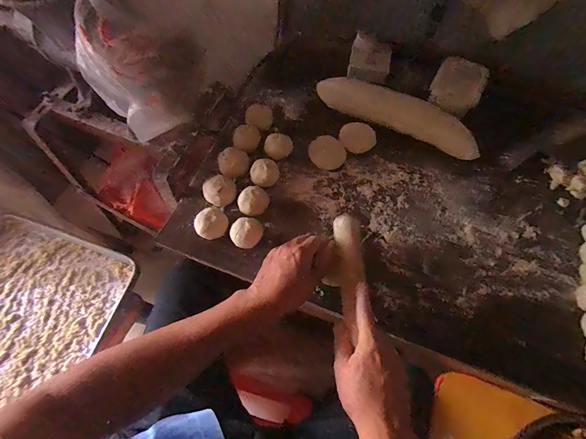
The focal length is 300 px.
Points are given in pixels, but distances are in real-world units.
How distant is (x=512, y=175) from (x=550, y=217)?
0.316 feet

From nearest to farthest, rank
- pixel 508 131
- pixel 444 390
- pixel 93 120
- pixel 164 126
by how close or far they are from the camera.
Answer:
1. pixel 164 126
2. pixel 93 120
3. pixel 508 131
4. pixel 444 390

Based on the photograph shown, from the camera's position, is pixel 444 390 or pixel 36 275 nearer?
pixel 444 390

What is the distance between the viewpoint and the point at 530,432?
47.7 cm

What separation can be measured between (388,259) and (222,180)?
302 mm

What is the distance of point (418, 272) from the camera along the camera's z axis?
48.7cm

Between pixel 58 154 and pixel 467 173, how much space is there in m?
0.779

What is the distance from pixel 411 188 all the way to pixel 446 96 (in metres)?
0.230

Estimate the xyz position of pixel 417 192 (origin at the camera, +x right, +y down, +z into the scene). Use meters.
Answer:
(0.225, -0.049, 0.548)

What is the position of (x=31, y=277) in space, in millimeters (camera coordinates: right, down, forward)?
(-648, 144, 751)

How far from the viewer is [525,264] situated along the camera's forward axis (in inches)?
19.68

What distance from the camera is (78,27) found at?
35.9 centimetres

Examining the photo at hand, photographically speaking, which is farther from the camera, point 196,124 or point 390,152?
point 390,152

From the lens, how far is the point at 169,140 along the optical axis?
0.481 m

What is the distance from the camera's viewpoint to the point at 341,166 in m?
0.560

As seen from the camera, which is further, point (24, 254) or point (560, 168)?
point (24, 254)

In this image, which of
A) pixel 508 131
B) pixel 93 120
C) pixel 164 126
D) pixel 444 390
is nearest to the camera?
pixel 164 126

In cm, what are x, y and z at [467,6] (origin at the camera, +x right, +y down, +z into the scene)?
(31.8, -38.8, 55.2)

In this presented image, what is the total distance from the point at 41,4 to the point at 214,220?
0.357 metres

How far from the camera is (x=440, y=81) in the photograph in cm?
62.0

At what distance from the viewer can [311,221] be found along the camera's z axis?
20.04 inches

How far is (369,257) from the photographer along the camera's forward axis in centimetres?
48.8

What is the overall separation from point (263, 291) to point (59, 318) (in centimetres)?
62.0
